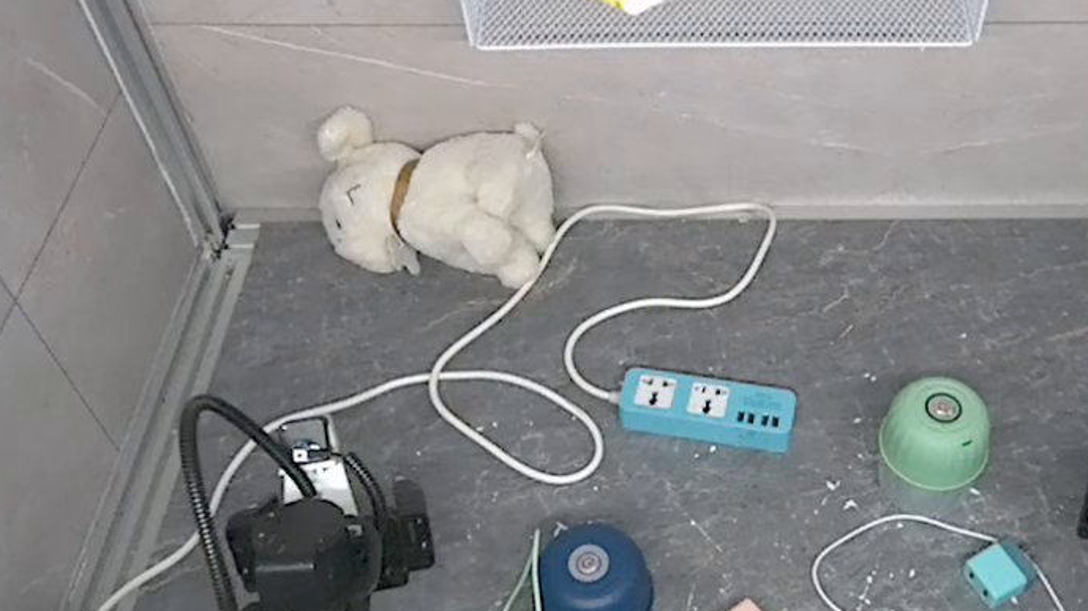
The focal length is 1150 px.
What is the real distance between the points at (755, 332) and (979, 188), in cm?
31.0
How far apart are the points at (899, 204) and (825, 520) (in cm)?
41.3
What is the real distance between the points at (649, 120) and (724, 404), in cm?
31.8
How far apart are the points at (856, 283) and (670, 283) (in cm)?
19.1
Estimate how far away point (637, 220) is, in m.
1.229
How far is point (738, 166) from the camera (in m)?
1.217
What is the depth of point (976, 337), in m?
1.133
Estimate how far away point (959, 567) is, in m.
0.963
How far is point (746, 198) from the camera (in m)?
1.263
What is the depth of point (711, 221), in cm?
123.1
